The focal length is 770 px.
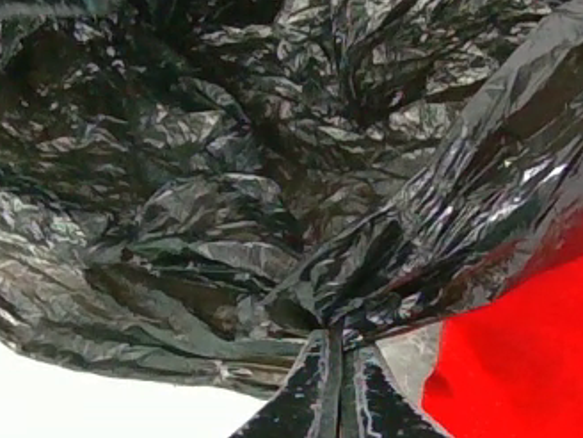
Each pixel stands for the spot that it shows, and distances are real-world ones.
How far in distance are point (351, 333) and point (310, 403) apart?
0.034 m

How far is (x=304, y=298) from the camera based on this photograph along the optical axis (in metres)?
0.135

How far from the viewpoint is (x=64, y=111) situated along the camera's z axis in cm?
19.7

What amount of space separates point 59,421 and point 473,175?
0.201 meters

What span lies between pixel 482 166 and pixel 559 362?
0.093 m

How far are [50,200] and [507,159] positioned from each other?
10.3cm

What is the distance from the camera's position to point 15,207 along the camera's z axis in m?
0.176

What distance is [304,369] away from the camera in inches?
4.62

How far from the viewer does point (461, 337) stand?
0.219 meters

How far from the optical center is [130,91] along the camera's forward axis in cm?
20.8

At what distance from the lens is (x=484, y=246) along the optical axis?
136mm

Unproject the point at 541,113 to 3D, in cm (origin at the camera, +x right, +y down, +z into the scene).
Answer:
(4.5, -1.9, 13.5)

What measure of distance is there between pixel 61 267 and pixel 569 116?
109mm

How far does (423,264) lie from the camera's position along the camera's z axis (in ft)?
0.443

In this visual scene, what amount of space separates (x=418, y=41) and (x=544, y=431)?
11.1 cm

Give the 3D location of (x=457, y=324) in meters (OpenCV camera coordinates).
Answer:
(0.049, 0.031, 0.221)

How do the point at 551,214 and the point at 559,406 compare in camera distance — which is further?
the point at 559,406

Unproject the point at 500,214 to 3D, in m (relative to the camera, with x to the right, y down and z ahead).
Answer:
(0.037, -0.001, 0.135)

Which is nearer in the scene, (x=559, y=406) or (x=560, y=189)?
(x=560, y=189)

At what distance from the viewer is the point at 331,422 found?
9.5cm
